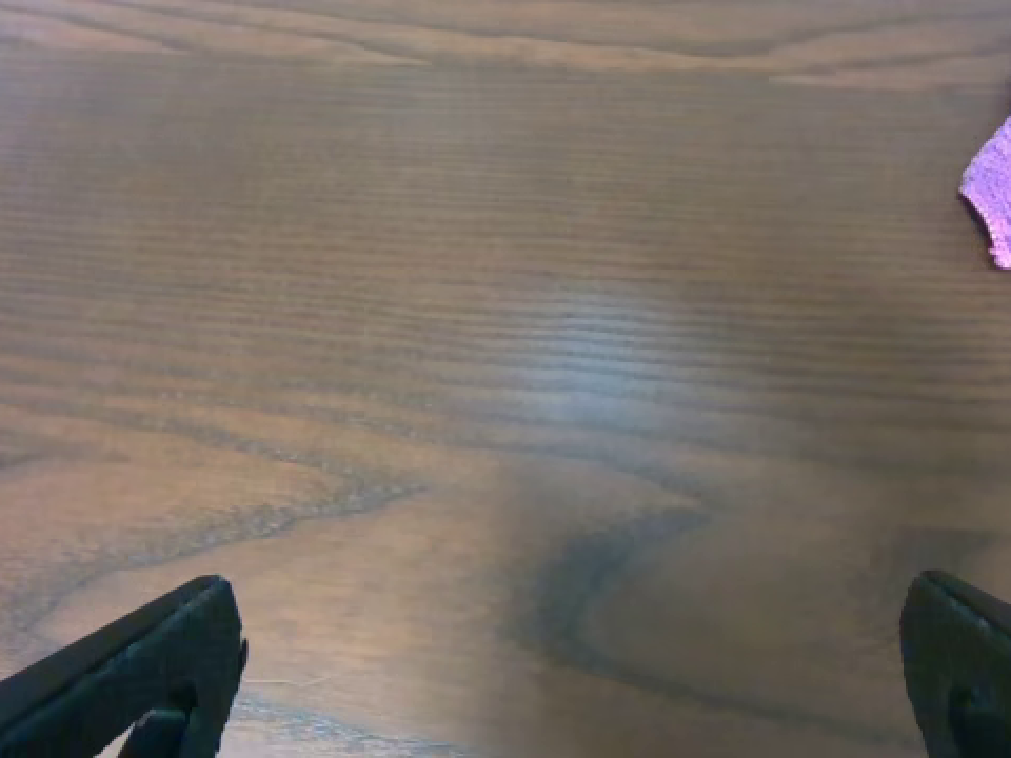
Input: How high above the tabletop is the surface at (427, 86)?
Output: It's 0.0 cm up.
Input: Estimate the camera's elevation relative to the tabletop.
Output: The camera is at 18.5 cm.
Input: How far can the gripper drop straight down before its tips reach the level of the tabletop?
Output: I'd estimate 8.5 cm.
